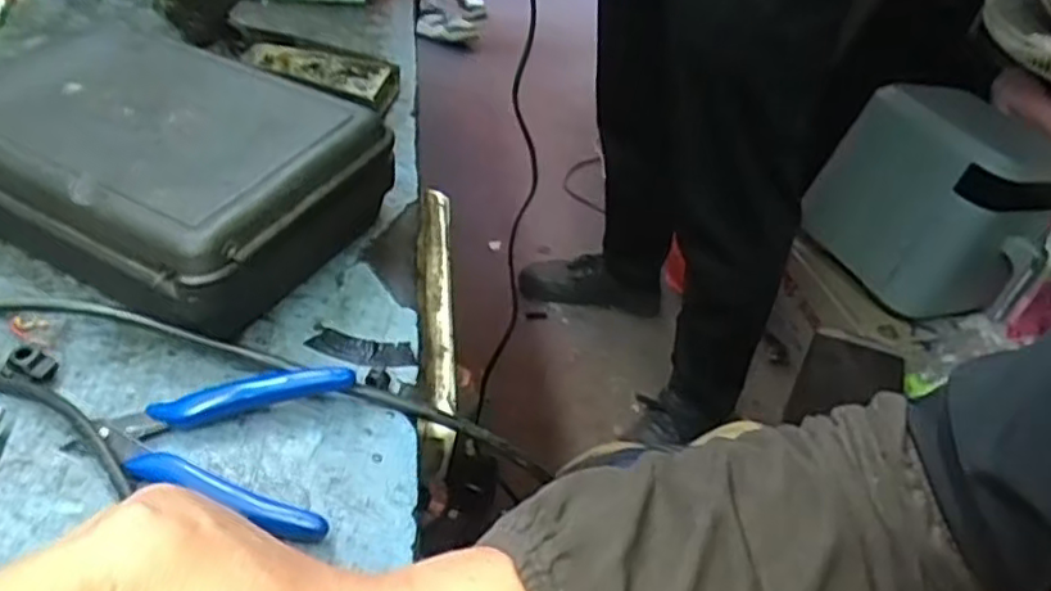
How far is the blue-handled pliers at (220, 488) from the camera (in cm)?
35.6
